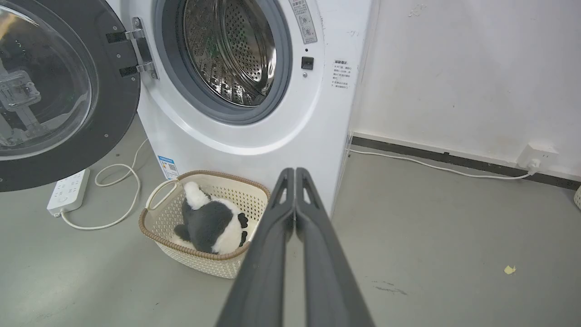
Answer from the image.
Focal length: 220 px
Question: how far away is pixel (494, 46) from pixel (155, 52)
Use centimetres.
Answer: Around 99.1 centimetres, point to point.

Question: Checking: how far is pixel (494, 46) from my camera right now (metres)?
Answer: Approximately 0.678 metres.

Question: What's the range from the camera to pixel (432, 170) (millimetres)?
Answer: I'd estimate 919 millimetres.

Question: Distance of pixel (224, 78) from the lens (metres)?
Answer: 0.732 metres or so.

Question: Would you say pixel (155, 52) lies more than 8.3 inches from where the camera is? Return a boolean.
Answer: True

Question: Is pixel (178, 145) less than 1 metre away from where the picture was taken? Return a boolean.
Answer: True

